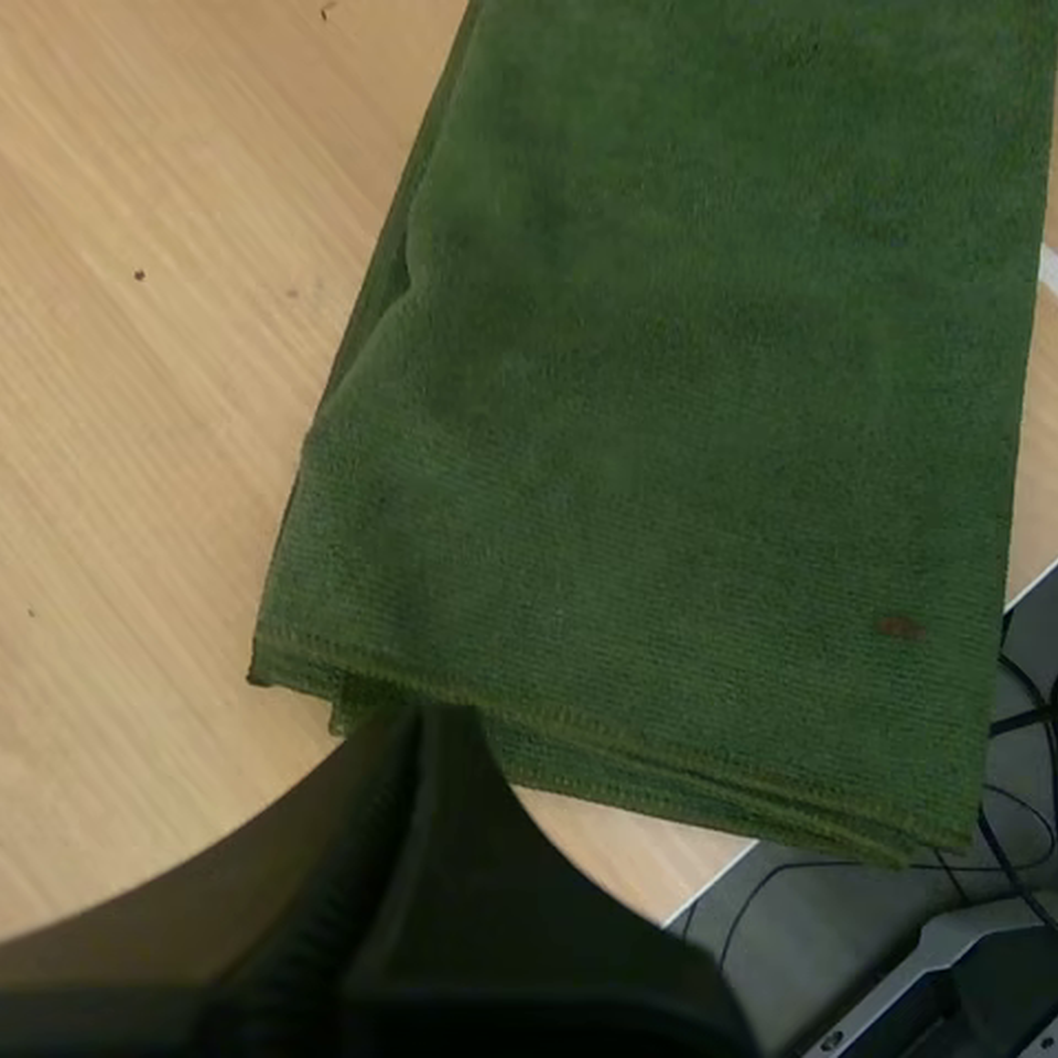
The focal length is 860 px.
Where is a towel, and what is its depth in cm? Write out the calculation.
Location: (679, 397)
Endpoints: (337, 356), (1018, 437)
Size in pixels = √((1018 − 337)² + (437 − 356)²) = 686 px
True size ≈ 20.8 cm
Depth = focal length × true size / size in pixels = 860 × 20.8 / 686 = 26.1 cm
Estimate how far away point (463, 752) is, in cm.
10.5
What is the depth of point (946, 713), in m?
0.233
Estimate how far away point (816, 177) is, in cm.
28.9
